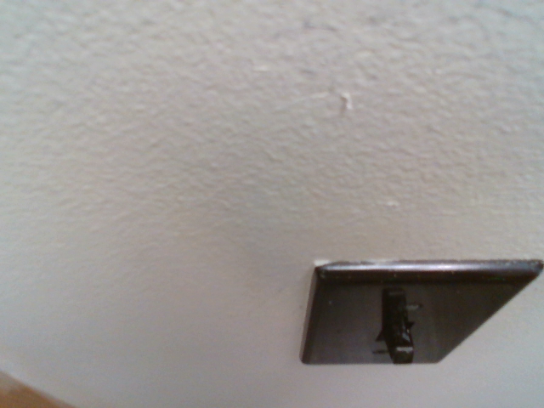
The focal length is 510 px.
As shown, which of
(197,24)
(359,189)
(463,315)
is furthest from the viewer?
(463,315)

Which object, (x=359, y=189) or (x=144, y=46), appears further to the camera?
(x=359, y=189)

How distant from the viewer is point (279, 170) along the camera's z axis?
0.120 m

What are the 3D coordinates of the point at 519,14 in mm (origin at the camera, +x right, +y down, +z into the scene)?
(40, -30, 85)

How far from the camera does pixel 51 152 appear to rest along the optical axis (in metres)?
0.113

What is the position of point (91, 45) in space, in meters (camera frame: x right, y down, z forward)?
(-0.032, -0.027, 0.091)

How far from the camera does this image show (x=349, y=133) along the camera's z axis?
10.9 centimetres

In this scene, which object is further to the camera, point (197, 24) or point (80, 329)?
point (80, 329)

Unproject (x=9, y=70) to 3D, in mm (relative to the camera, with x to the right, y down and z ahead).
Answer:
(-48, -23, 95)

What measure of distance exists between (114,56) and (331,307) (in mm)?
114

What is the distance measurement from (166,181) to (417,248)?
0.076 meters

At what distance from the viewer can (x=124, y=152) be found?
0.374ft

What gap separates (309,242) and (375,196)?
27 millimetres

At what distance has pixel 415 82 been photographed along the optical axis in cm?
9.7

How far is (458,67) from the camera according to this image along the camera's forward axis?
9.4cm

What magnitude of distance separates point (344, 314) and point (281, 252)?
4.4 cm

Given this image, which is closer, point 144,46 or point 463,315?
point 144,46

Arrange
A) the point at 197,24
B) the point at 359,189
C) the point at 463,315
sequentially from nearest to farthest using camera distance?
the point at 197,24 → the point at 359,189 → the point at 463,315

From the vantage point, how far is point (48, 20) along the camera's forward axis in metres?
0.087

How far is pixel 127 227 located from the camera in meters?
0.140

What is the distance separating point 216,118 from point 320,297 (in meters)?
0.085

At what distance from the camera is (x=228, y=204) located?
5.17 inches
